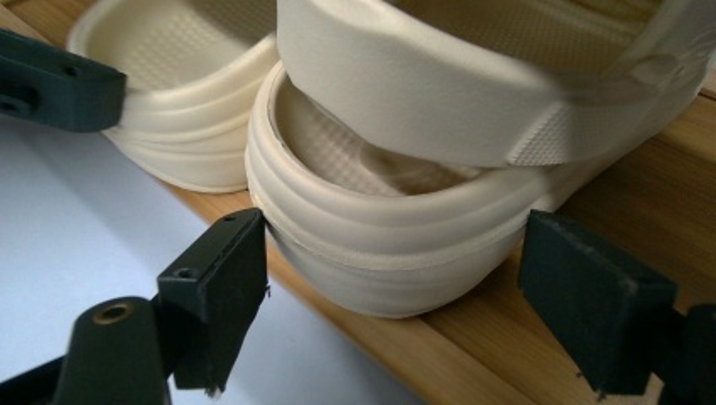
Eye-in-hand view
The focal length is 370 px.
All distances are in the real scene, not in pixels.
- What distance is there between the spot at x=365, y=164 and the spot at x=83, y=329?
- As the crow flies, the spot at x=365, y=164 to the spot at x=83, y=329 is 8.0 cm.
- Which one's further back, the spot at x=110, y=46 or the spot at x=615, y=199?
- Between the spot at x=615, y=199 and the spot at x=110, y=46, the one that lies farther from the camera is the spot at x=615, y=199.
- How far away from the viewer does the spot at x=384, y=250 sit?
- Seen from the camera, the spot at x=384, y=250 lies at a depth of 8.1 cm.
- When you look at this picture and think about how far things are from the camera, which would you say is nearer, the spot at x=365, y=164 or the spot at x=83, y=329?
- Looking at the spot at x=365, y=164 and the spot at x=83, y=329, the camera sits closer to the spot at x=83, y=329.
